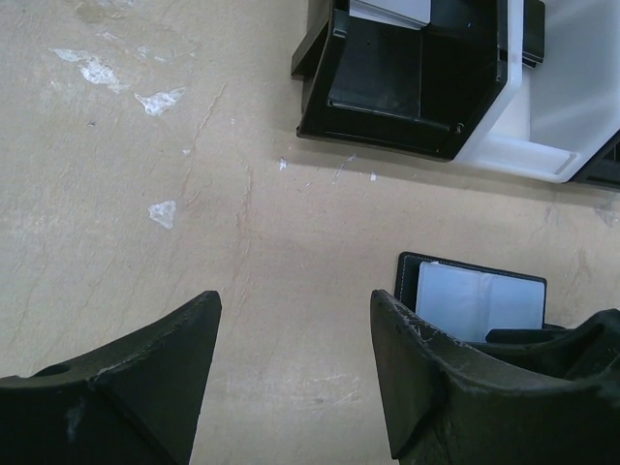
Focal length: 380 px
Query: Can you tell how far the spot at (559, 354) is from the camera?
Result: 17.9 cm
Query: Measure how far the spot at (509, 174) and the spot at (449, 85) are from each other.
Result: 11.5 cm
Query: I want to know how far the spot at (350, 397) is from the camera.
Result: 27.4 cm
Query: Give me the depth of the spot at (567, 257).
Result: 35.8 cm
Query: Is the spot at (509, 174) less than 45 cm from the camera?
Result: yes
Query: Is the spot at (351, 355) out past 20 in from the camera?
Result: no
